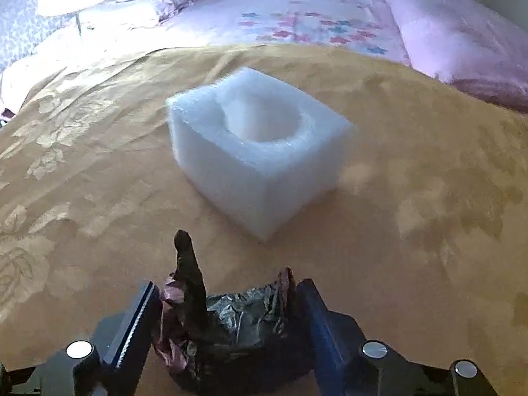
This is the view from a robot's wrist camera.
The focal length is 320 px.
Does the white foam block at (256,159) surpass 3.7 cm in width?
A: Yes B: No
A
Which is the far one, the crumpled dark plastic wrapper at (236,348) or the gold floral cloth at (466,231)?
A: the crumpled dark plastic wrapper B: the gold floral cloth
B
